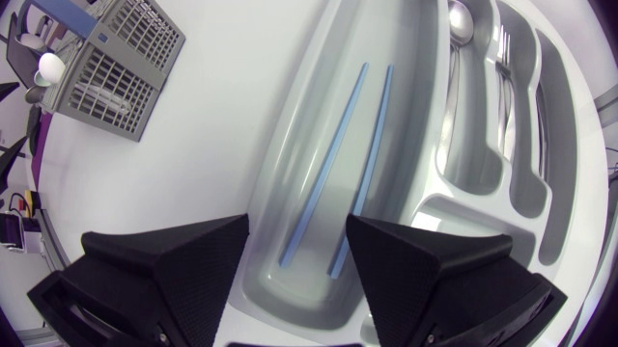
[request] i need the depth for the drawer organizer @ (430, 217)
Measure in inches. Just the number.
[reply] 5.2
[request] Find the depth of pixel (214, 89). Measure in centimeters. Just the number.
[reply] 19.2
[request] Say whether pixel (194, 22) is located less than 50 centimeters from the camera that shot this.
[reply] Yes
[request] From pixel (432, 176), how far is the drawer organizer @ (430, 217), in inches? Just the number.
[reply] 1.8
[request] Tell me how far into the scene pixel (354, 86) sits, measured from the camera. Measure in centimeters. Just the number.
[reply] 16.9
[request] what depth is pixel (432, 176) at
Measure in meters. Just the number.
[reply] 0.106
